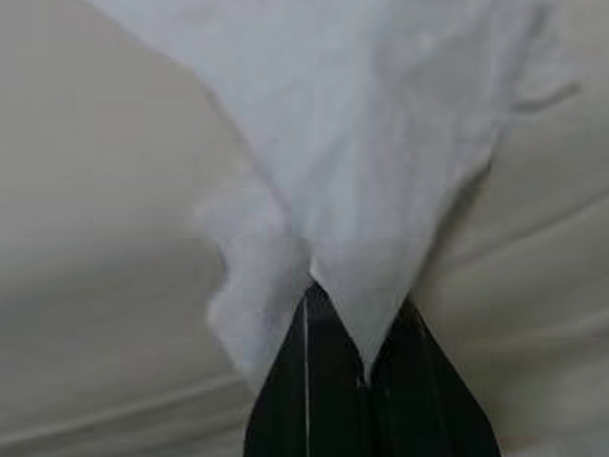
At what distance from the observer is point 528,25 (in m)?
0.105

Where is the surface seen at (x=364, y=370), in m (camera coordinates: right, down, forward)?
(0.007, 0.018, 0.079)

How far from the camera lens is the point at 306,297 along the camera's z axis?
0.086 m

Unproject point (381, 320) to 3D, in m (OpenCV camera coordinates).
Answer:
(0.010, 0.012, 0.082)

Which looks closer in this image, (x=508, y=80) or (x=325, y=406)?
(x=325, y=406)

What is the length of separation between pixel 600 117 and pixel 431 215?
38 millimetres

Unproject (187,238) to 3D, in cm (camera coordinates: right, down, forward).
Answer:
(-2.0, 0.2, 10.6)

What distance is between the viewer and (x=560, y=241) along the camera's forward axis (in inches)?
4.19

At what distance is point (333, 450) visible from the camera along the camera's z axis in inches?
2.75

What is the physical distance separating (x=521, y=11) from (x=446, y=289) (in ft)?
0.158

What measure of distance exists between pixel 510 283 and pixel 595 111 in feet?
0.105

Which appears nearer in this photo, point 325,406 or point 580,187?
point 325,406

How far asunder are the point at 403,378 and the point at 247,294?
3.1 centimetres

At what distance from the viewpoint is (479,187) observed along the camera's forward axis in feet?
0.317

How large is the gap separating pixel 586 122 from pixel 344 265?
50 millimetres

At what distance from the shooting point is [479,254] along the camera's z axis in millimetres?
97

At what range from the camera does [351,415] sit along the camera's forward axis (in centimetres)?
7.4

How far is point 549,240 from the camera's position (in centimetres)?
10.5

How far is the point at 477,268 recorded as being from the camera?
98mm

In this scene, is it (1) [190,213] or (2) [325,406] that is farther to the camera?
(1) [190,213]

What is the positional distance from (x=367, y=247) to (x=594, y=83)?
5.1 cm
